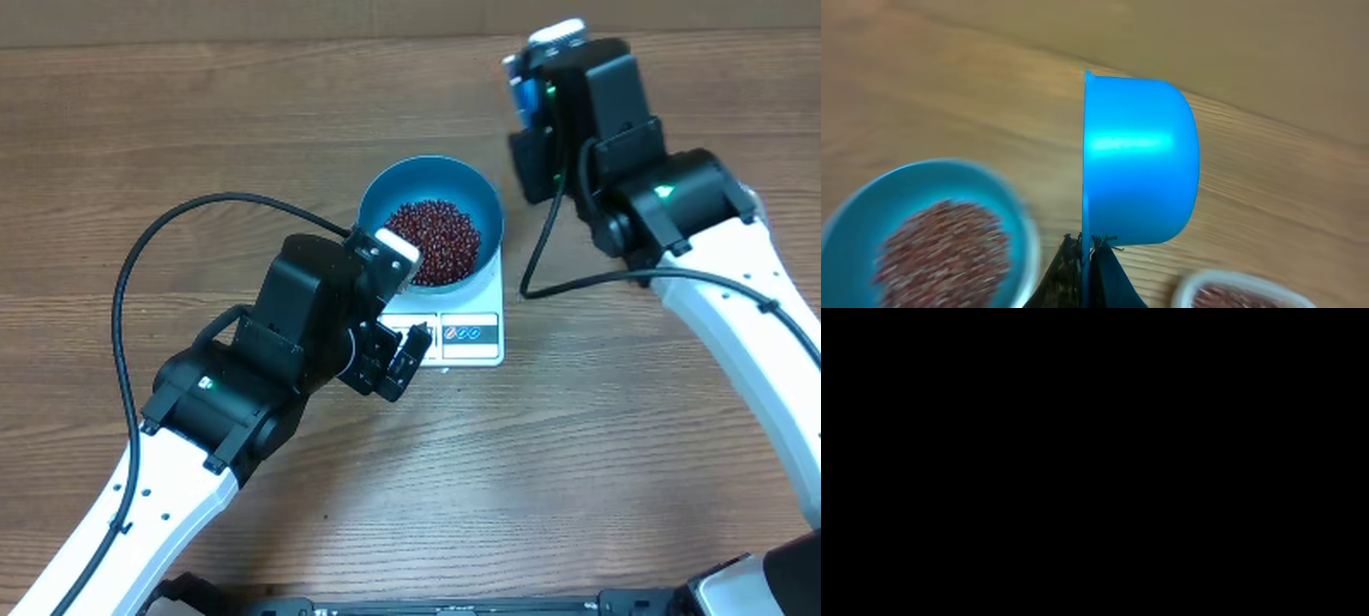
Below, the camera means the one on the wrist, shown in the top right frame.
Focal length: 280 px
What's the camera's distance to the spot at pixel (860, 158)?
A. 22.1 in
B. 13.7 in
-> B
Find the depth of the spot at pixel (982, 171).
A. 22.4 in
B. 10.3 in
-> B
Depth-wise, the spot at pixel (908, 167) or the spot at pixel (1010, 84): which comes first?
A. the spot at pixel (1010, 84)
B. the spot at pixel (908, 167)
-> B
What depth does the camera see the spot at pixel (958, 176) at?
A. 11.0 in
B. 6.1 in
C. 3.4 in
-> A
